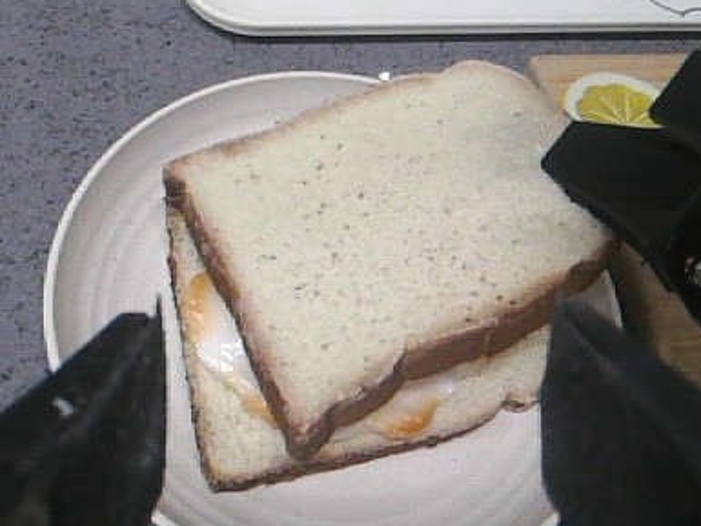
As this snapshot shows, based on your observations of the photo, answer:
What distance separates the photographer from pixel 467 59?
1.385 feet

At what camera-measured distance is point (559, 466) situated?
112mm

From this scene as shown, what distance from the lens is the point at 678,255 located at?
0.26m

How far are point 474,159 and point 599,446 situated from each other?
21.6 cm

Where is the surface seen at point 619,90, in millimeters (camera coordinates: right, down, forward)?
(122, -78, 399)

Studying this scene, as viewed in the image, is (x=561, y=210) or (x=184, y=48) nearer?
(x=561, y=210)

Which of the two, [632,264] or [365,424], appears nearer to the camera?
[365,424]

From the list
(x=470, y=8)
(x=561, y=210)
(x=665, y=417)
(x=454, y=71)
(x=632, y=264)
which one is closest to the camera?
(x=665, y=417)

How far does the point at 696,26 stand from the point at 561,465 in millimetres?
406

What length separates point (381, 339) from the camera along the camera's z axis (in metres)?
0.27

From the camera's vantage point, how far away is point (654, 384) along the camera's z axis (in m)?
0.09

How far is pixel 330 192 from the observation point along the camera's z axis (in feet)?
0.98

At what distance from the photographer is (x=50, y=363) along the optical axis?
0.912 ft

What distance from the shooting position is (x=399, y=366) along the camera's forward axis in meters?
0.28

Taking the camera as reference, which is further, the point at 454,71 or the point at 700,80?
the point at 454,71

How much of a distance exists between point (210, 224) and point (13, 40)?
0.15 meters

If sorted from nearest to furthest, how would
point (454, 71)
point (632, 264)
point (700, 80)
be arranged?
1. point (700, 80)
2. point (454, 71)
3. point (632, 264)

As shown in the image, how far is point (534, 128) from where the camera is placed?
0.32m

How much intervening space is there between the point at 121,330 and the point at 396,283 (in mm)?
181

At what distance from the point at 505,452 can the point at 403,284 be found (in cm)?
7.5

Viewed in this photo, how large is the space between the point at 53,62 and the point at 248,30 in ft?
0.28

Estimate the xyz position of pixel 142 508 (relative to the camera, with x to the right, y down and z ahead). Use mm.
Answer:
(-23, 27, 106)

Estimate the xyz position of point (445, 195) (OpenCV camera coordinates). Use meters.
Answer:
(0.032, -0.023, 0.300)
